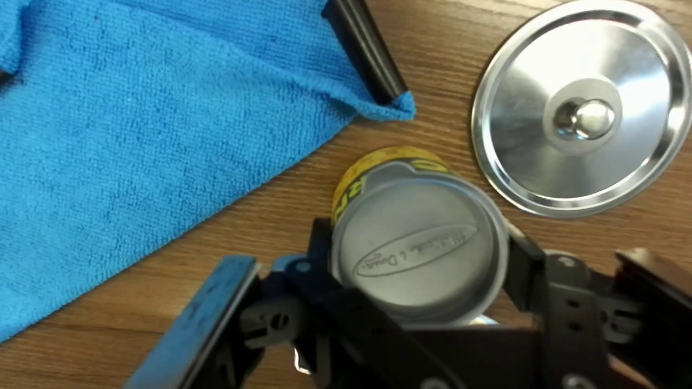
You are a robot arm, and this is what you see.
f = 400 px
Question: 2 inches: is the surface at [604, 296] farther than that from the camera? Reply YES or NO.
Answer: YES

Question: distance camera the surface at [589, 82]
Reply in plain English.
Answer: I'd say 7.1 inches.

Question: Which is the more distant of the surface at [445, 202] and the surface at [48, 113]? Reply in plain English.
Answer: The surface at [48, 113].

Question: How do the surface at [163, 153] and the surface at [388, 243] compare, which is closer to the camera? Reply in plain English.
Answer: The surface at [388, 243] is the nearer one.

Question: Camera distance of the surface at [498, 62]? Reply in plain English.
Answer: Close to 7.2 inches.

